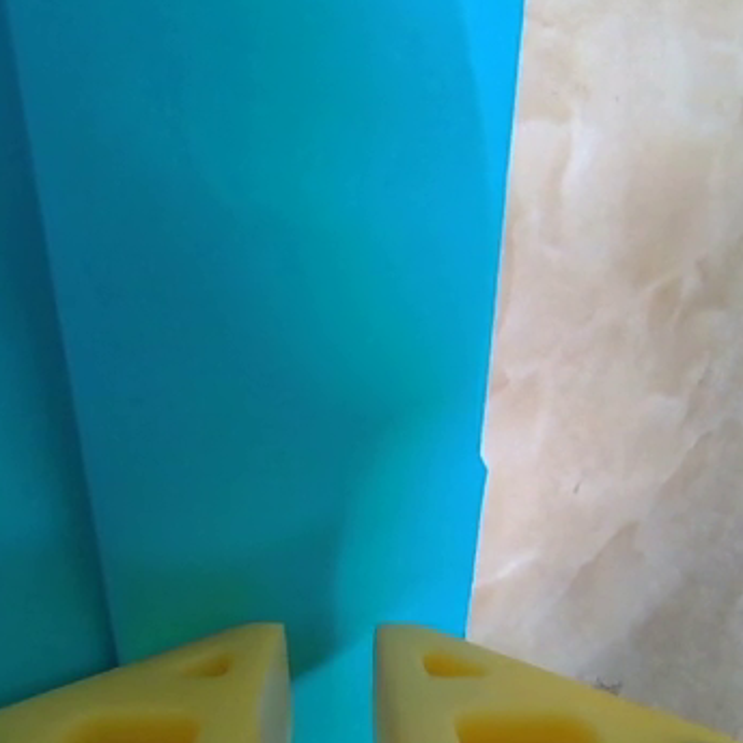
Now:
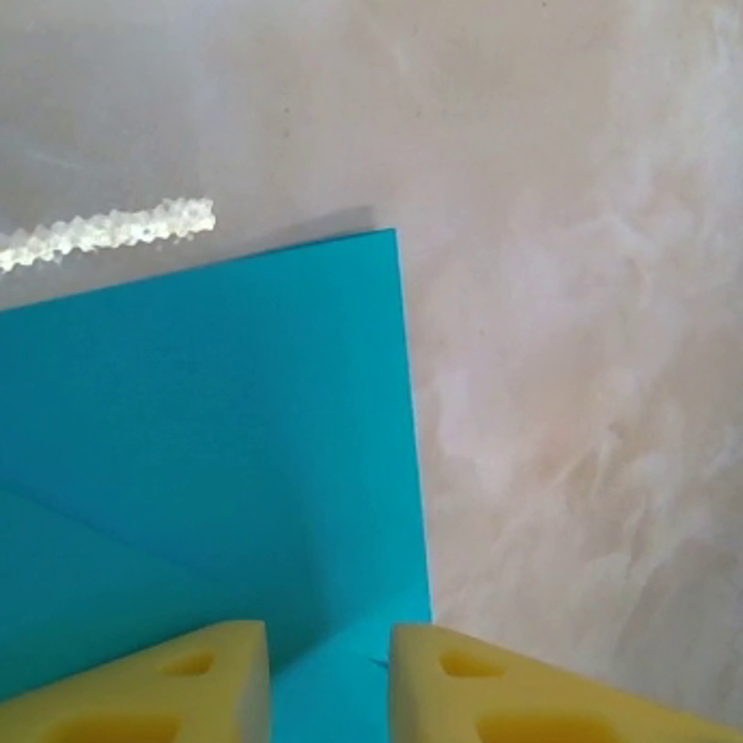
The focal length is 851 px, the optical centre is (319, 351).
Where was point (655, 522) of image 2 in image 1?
[716, 389]
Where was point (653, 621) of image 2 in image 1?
[694, 493]
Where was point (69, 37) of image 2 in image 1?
out of view
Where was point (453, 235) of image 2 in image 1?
out of view
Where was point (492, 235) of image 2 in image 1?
[646, 14]
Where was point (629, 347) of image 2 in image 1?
[729, 196]
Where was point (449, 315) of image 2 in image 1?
[597, 73]
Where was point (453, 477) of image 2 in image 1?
[569, 242]
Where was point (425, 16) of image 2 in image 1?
out of view
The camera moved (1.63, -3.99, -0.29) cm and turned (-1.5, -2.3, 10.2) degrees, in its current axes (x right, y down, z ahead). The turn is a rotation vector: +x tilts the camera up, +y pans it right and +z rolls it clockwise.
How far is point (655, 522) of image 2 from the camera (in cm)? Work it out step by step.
Match in image 1: (716, 389)
Lens distortion: small
With the camera's turn undone = (716, 389) rotated by (1.5, 2.3, -10.2) degrees = (757, 292)
Parallax in y = 292 − 522 = -230 px
Pixels from centre = 292 − 351 = -59 px
Depth = (focal length × move down − pixels from centre × move ahead) ÷ parallax = (851 × (-3.99) − (-59) × (-0.29)) ÷ (-230) = (-3395.49 − 17.11) ÷ (-230) = -3412.6 ÷ (-230) = 14.8 cm
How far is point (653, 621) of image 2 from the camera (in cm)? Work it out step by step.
Match in image 1: (694, 493)
Lens distortion: small
With the camera's turn undone = (694, 493) rotated by (1.5, 2.3, -10.2) degrees = (752, 400)
Parallax in y = 400 − 621 = -221 px
Pixels from centre = 400 − 351 = 49 px
Depth = (focal length × move down − pixels from centre × move ahead) ÷ parallax = (851 × (-3.99) − 49 × (-0.29)) ÷ (-221) = (-3395.49 − (-14.21)) ÷ (-221) = -3381.28 ÷ (-221) = 15.3 cm
